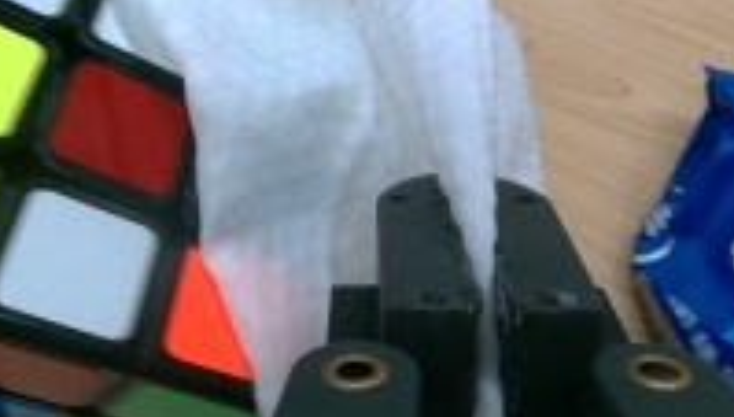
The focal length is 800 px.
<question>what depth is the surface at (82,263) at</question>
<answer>Maybe 0.117 meters.</answer>
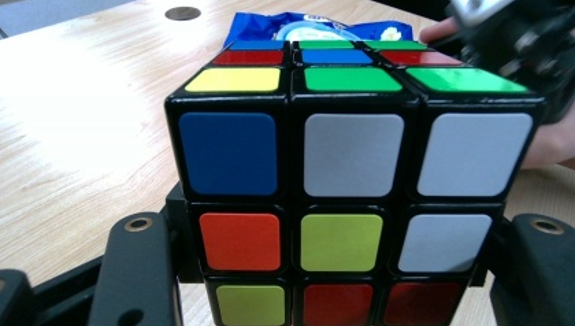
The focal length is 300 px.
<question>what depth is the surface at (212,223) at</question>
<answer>Maybe 0.066 meters.</answer>
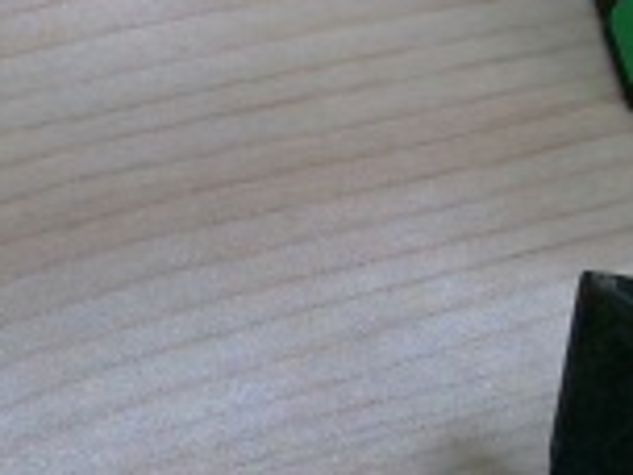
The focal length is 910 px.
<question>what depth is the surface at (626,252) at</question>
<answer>Maybe 0.131 meters.</answer>
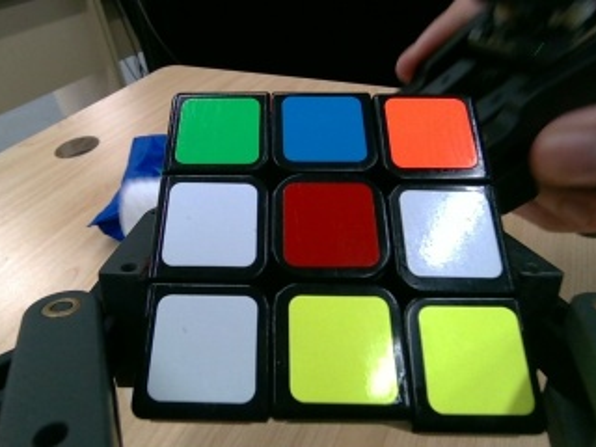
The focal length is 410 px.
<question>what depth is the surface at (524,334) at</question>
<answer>Maybe 0.071 meters.</answer>
